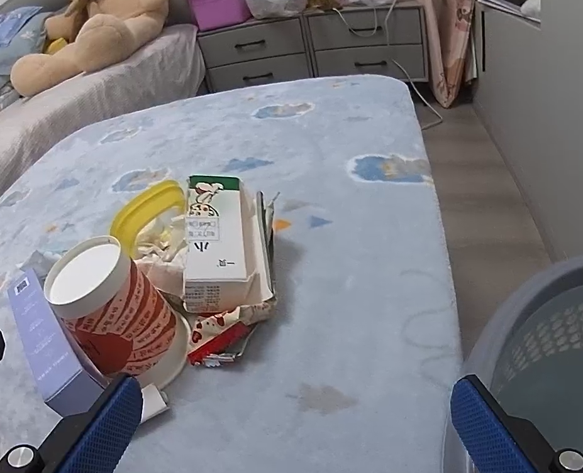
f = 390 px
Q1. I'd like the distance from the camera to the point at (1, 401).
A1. 0.22m

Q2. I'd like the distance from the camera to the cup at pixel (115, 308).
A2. 0.18m

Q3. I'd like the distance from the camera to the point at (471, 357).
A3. 0.17m

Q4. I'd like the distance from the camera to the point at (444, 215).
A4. 1.00m

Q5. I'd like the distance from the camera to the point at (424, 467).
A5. 0.15m

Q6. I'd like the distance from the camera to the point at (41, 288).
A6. 0.25m

